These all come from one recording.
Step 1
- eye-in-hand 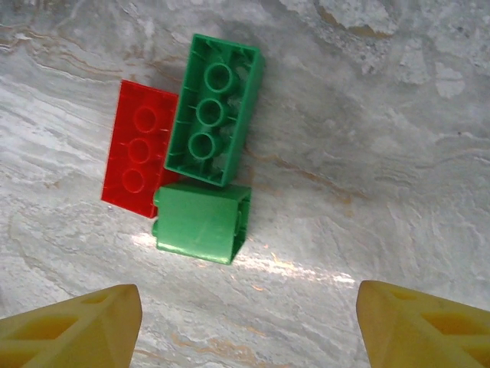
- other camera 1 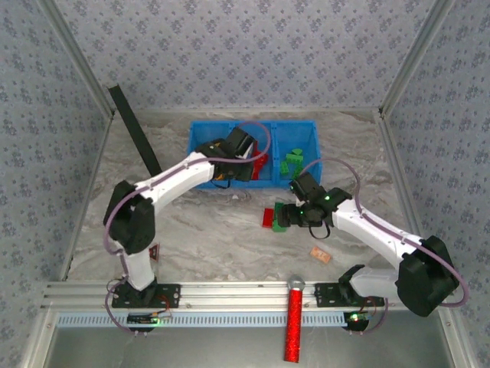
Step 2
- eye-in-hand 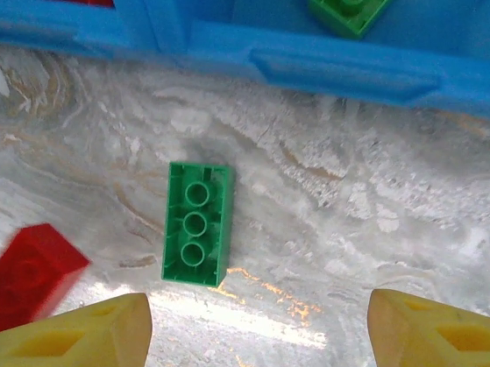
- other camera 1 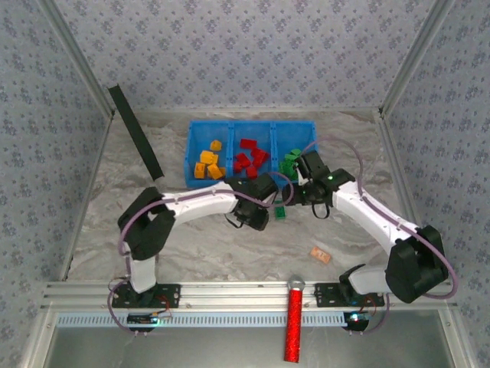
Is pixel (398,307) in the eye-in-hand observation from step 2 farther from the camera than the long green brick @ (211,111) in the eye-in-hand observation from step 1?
no
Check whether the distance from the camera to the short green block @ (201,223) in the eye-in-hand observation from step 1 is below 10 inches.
yes
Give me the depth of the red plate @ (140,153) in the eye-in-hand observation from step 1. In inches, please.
6.0 inches
